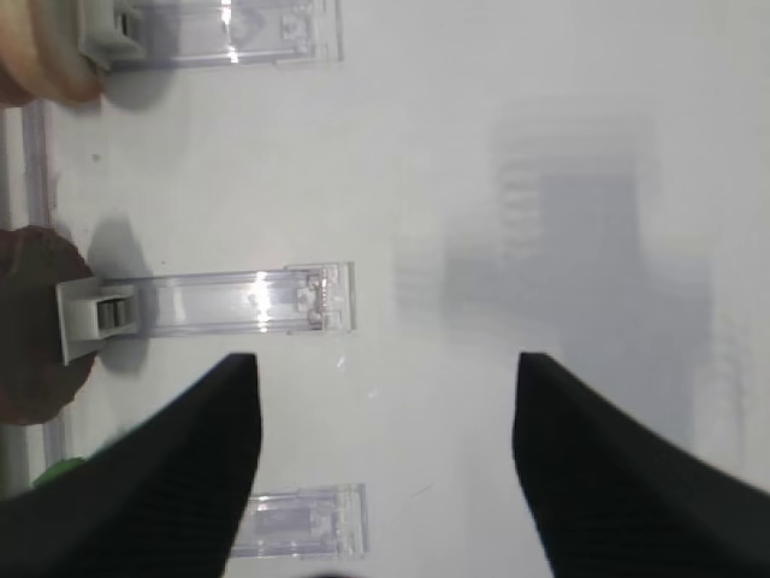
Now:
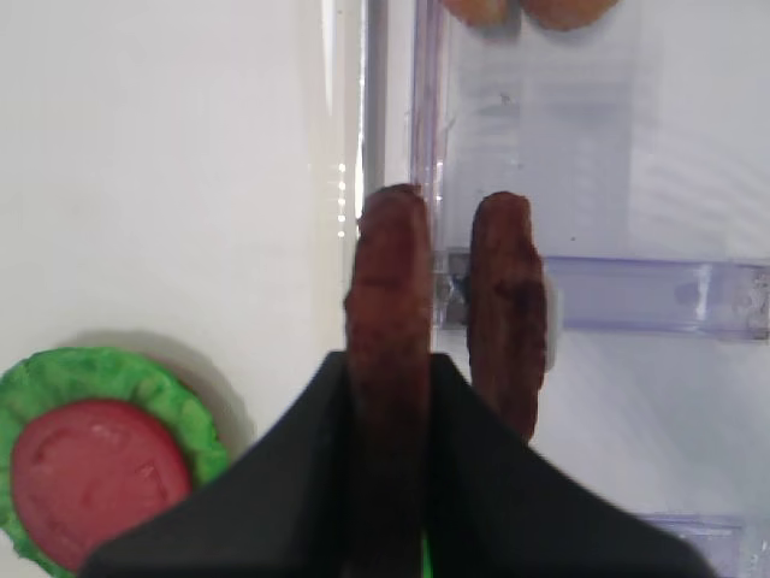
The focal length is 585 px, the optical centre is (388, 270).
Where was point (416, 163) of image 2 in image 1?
[36, 210]
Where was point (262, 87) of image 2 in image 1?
out of view
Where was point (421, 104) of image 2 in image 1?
[34, 165]
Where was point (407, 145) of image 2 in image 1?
[27, 197]
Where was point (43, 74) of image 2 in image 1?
out of view
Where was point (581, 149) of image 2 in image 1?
[158, 191]
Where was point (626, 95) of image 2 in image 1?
[184, 149]
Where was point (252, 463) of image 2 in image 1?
on the gripper
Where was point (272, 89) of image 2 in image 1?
out of view
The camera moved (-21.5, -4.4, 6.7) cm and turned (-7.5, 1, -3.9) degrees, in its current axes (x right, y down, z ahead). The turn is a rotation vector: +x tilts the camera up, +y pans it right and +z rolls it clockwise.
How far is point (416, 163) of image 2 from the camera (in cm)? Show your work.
Match in image 1: (36, 210)
Lens distortion: small
With the camera's turn undone = (36, 210) rotated by (7.5, -1, 3.9) degrees = (21, 105)
Shift in x = 21 - 416 = -395 px
Pixels from centre = 21 - 388 = -367 px
Depth = (focal length * move right - pixels from centre * move ahead) / shift = (585 * (-21.5) - (-367) * 6.7) / (-395) = (-12577.5 - (-2458.9)) / (-395) = -10118.6 / (-395) = 25.6 cm
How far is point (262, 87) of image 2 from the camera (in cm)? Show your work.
Match in image 1: out of view, so can't triangulate
Depth ~ 25.5 cm
